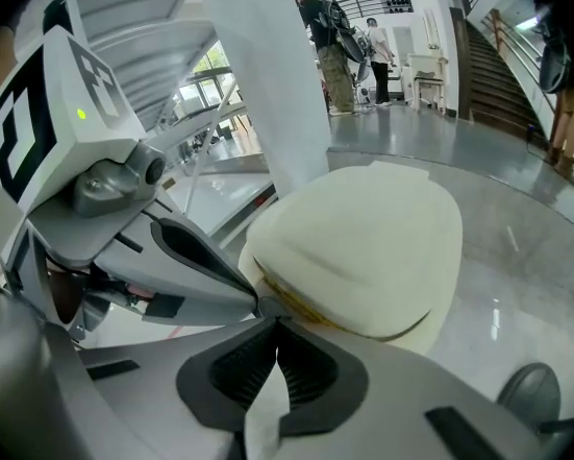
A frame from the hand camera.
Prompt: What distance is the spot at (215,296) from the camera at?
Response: The camera is 7.9 cm from the spot at (215,296).

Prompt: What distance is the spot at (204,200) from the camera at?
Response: The camera is 93.8 cm from the spot at (204,200).

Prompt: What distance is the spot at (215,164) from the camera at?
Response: The camera is 127.9 cm from the spot at (215,164).

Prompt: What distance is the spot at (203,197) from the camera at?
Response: The camera is 98.3 cm from the spot at (203,197).

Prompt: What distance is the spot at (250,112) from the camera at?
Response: The camera is 53.4 cm from the spot at (250,112).

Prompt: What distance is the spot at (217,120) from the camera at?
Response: The camera is 49.8 cm from the spot at (217,120).

